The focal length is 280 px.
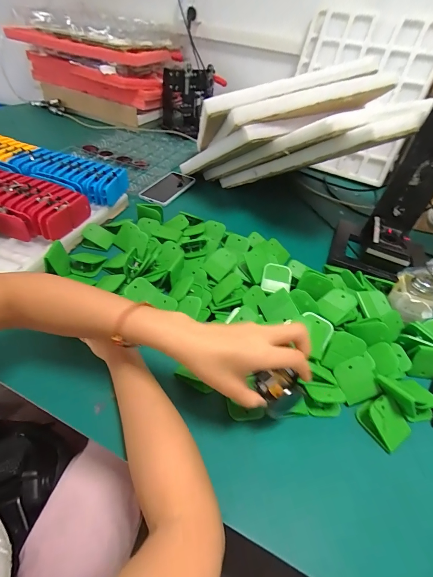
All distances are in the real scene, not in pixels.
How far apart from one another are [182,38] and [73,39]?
38.5 centimetres

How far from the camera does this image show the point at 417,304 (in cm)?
45.1

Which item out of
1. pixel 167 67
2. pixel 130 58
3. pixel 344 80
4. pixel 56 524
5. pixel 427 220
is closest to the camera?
pixel 56 524

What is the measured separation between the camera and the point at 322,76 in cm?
53.9

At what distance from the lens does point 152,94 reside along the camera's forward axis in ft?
3.19

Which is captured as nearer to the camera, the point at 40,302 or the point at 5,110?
the point at 40,302

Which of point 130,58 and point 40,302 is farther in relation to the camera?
point 130,58

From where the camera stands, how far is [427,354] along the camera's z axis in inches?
15.97

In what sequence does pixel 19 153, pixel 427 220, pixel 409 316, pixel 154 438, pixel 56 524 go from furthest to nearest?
pixel 427 220 > pixel 19 153 > pixel 409 316 > pixel 56 524 > pixel 154 438

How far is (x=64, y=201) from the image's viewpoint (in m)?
0.51

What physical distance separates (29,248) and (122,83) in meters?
0.68

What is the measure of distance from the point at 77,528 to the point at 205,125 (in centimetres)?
74.9

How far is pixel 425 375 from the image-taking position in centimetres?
42.1

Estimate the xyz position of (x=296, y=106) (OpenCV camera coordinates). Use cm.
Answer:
(15.9, -36.2, 56.3)

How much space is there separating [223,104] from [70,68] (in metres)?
0.74

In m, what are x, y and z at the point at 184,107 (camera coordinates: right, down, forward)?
(-0.114, -0.642, 1.008)

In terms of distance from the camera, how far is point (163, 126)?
108.4cm

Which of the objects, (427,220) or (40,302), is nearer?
(40,302)

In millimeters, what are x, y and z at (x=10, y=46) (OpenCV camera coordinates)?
(-783, -922, 1077)

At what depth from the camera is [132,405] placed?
0.30m

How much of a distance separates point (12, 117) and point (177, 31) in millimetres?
691

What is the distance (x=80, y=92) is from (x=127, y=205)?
2.174 feet

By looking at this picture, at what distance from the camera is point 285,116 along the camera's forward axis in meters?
0.56
